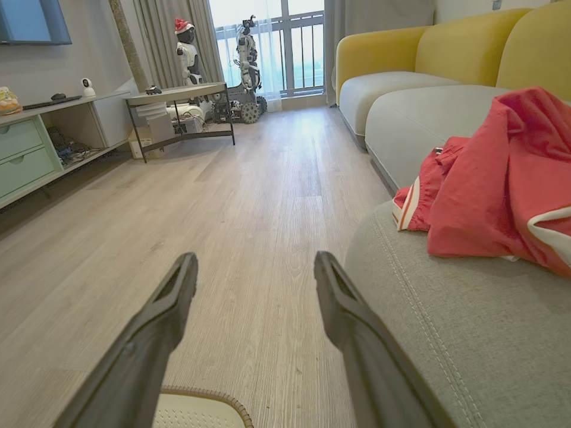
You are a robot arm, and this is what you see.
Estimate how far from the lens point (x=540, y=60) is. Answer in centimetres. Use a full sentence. From the viewpoint of this photo, point (x=540, y=60) is 121.6 centimetres away.
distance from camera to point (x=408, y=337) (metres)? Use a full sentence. In this image, the depth of point (x=408, y=337) is roughly 0.301 metres.
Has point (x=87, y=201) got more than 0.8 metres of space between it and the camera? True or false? true
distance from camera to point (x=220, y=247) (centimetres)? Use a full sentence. Point (x=220, y=247) sits 106.6 centimetres from the camera.
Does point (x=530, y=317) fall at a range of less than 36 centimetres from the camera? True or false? true
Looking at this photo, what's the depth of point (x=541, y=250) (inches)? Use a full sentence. Relative to the camera, point (x=541, y=250) sits at a depth of 11.3 inches.
